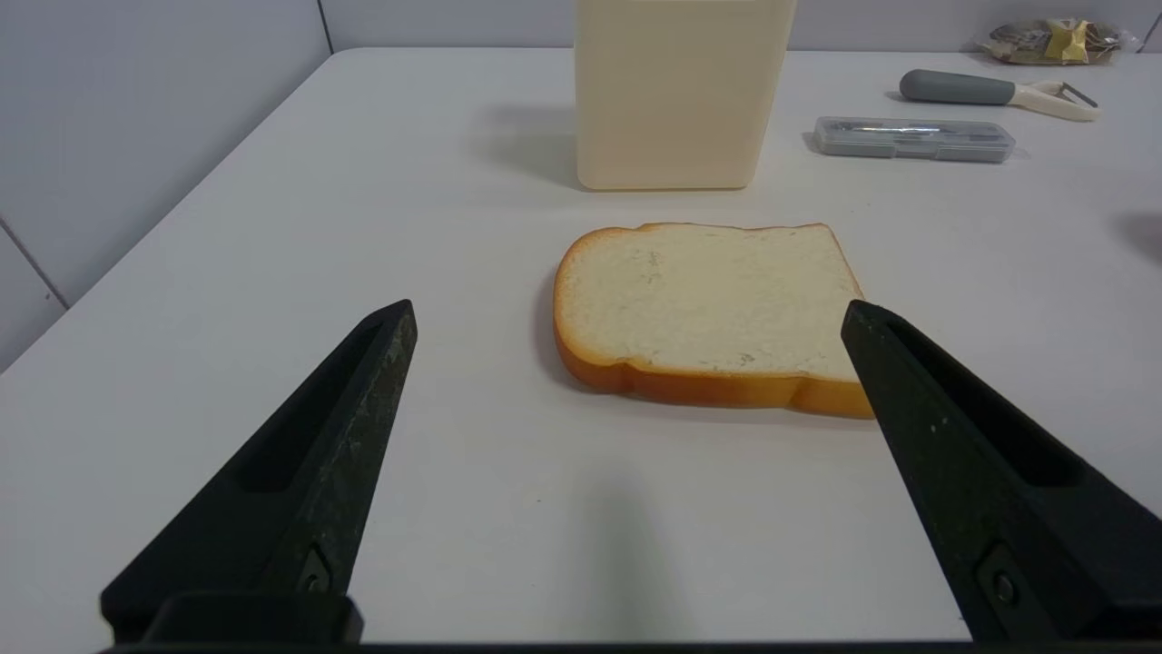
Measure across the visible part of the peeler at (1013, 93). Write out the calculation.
Actual size ≈ 15.2 cm
Opposite edges: (901, 80), (1096, 104)
Size in pixels = √((1096 - 901)² + (104 - 80)²) = 196 px
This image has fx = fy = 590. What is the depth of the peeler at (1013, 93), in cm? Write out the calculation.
Distance = focal length × actual size / size in pixels = 590 × 15.2 / 196 = 45.8 cm
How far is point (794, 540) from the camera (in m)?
0.19
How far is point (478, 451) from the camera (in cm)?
21.5
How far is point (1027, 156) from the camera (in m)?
0.40
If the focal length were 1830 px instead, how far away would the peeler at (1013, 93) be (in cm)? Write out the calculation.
Distance = focal length × actual size / size in pixels = 1830 × 15.2 / 196 = 141.9 cm
